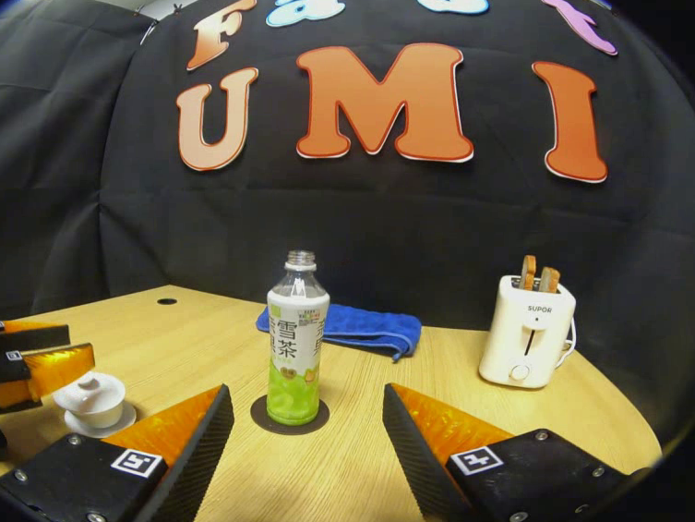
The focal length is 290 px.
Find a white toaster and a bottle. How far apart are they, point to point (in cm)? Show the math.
White toaster: pixel (527, 333), depth ~ 28.8 cm
Bottle: pixel (295, 342), depth ~ 25.2 cm
Difference across the image ~ 29.3 cm
Depth difference = 28.8 - 25.2 = 3.6 cm
Straight-line distance = sqrt(difference across the image**2 + depth difference**2) = sqrt(29.3**2 + 3.6**2) = 29.5 cm
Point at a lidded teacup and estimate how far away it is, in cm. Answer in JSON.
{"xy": [92, 397], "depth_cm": 19.7}
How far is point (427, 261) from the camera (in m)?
0.52
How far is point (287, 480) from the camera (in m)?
0.19
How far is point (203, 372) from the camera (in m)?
0.38
